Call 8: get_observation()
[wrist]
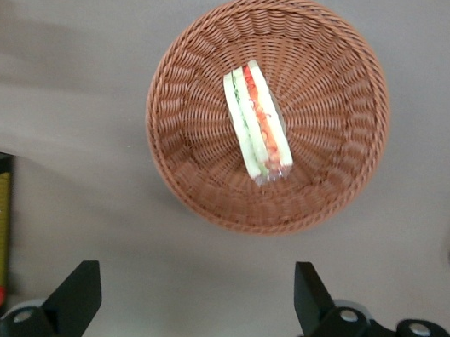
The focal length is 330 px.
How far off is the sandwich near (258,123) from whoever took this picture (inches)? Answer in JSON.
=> {"value_in": 14.1}
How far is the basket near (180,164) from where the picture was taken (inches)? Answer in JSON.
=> {"value_in": 17.4}
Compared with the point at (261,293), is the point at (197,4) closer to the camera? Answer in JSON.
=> {"value": true}
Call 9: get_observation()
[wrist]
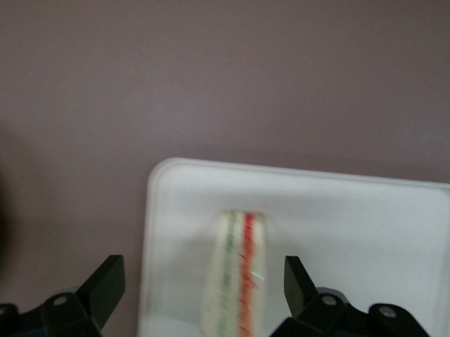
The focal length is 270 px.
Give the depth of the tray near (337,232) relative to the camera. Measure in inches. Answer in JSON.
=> {"value_in": 12.8}
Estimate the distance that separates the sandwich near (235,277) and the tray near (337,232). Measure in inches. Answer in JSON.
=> {"value_in": 5.5}
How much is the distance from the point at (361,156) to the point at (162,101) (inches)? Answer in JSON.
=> {"value_in": 9.5}
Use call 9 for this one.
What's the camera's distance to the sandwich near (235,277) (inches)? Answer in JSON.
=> {"value_in": 10.7}
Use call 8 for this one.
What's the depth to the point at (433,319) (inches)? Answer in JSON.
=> {"value_in": 20.5}
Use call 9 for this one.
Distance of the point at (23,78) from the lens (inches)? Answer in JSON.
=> {"value_in": 12.3}
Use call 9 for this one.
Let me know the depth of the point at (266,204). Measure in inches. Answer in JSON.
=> {"value_in": 12.7}
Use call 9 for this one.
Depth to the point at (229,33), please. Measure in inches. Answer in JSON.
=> {"value_in": 12.2}
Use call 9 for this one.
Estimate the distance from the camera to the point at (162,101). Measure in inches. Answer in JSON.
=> {"value_in": 12.4}
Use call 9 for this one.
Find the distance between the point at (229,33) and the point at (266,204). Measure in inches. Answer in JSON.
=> {"value_in": 8.0}
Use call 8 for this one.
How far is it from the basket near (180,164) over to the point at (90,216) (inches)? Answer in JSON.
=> {"value_in": 7.1}
